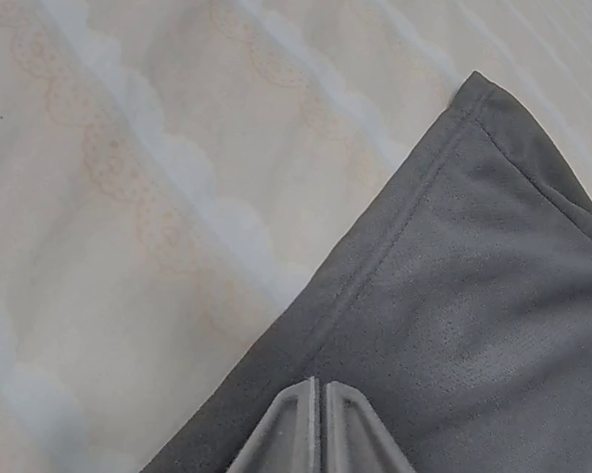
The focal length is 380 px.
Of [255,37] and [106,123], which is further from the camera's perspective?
[255,37]

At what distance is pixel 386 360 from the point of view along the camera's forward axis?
0.390ft

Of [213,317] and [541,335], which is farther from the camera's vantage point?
[541,335]

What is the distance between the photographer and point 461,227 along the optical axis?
15.2cm

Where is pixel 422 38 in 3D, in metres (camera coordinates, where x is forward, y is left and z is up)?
(0.193, -0.073, 0.113)

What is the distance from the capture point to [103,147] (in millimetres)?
114

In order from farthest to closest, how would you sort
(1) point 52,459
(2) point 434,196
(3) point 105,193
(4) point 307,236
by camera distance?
(2) point 434,196 → (4) point 307,236 → (3) point 105,193 → (1) point 52,459

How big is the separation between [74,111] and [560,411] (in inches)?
8.56

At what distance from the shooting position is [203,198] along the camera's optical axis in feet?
0.40

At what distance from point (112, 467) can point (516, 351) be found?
14.2 centimetres

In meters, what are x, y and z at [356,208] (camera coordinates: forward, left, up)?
(0.143, -0.023, 0.010)

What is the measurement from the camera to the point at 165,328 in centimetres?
10.7

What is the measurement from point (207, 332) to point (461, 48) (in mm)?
215

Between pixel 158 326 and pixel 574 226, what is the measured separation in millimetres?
205

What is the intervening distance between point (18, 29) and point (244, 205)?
0.11 m

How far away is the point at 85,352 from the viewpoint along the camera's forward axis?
0.10 meters

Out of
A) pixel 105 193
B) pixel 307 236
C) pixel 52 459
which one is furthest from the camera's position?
pixel 307 236

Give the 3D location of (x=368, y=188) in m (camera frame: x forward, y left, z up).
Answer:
(0.148, -0.029, 0.019)

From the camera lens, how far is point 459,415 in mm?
117

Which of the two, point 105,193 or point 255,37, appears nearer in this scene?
point 105,193

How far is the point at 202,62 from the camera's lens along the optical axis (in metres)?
0.14

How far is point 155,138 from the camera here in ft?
0.40

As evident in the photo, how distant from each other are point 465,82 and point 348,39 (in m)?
0.07
